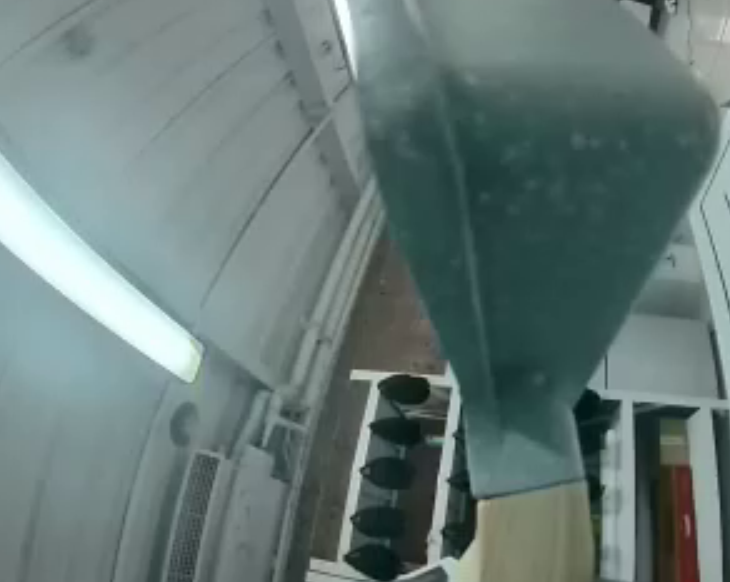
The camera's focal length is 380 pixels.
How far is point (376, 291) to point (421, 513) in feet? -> 5.9 feet.
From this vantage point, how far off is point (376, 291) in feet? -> 10.2 feet.
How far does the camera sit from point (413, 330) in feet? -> 9.1 feet.
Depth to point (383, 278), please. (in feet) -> 10.4 feet.
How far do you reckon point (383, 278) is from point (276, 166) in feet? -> 3.8 feet.
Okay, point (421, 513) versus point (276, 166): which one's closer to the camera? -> Point (421, 513).
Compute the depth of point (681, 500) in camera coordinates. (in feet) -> 3.7 feet.
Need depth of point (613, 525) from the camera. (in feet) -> 3.8 feet.
